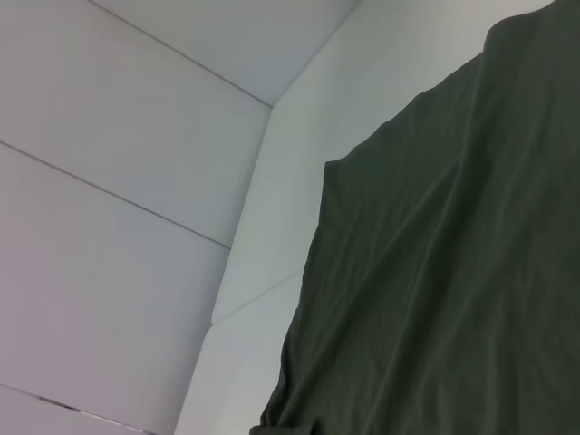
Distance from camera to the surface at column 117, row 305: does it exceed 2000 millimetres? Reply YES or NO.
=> NO.
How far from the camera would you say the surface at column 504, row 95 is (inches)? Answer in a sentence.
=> The surface at column 504, row 95 appears at a camera distance of 20.4 inches.
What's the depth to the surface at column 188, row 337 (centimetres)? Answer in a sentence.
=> Looking through the camera, the surface at column 188, row 337 is about 108.4 centimetres away.
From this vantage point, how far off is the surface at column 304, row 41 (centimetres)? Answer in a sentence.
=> The camera sees the surface at column 304, row 41 at a depth of 119.5 centimetres.
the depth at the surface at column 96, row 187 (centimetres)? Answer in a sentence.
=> The surface at column 96, row 187 sits 108.5 centimetres from the camera.
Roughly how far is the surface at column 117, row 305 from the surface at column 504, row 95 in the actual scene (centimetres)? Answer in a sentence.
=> The vector from the surface at column 117, row 305 to the surface at column 504, row 95 has a length of 79.3 centimetres.
